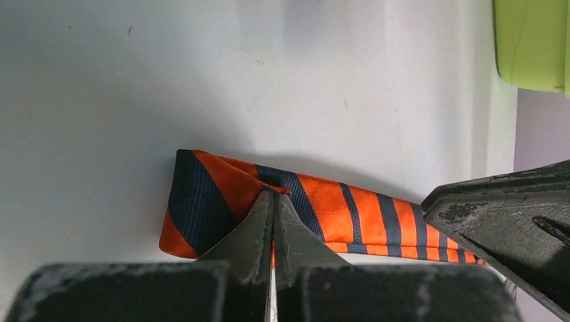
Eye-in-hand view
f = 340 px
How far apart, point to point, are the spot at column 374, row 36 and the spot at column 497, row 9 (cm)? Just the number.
29.9
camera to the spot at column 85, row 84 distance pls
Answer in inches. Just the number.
4.1
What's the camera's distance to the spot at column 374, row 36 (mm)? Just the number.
226
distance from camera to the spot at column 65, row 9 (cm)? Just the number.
9.9
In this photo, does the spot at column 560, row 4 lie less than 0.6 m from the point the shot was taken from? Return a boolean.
true
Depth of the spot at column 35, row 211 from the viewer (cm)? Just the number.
9.7
